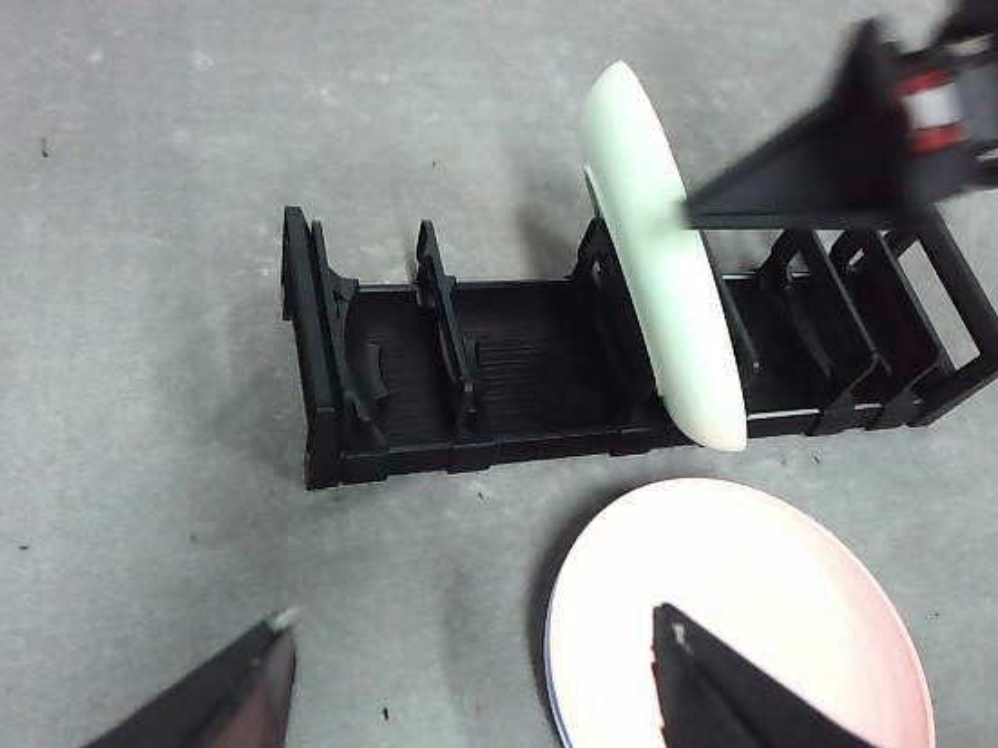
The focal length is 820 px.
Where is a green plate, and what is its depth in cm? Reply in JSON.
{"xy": [660, 272], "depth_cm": 32.8}
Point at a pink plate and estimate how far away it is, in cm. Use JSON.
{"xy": [754, 634], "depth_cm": 43.5}
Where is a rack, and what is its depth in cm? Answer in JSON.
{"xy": [499, 381], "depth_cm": 46.7}
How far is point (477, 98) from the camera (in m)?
0.590
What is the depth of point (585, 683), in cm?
39.6
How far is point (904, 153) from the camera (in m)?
0.277
